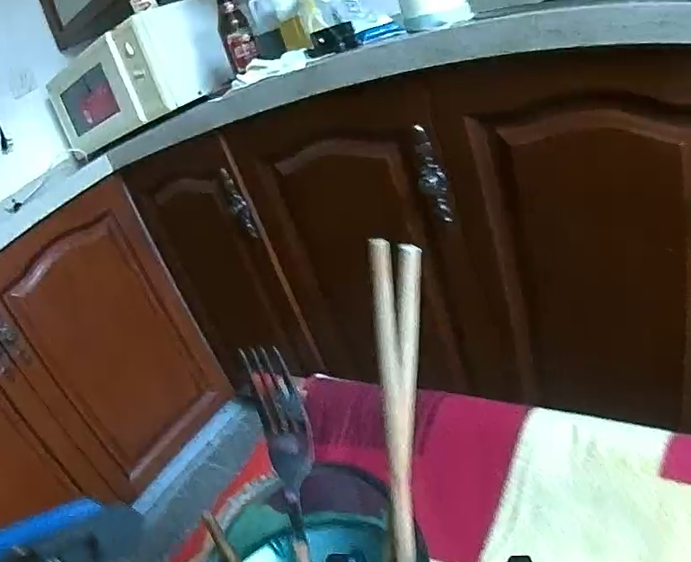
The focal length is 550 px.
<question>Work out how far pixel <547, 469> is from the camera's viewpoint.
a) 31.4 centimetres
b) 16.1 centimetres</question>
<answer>a)</answer>
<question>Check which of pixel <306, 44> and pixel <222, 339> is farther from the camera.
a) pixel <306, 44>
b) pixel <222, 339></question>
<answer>b)</answer>
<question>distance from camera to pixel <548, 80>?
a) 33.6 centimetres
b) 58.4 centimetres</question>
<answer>b)</answer>
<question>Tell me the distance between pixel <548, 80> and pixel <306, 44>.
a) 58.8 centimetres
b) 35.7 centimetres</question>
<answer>a)</answer>
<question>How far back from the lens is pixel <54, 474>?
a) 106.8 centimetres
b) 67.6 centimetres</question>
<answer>a)</answer>
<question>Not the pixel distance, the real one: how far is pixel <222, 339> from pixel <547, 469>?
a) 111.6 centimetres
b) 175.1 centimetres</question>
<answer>a)</answer>
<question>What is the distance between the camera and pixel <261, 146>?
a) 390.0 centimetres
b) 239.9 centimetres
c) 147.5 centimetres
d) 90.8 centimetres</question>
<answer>d)</answer>
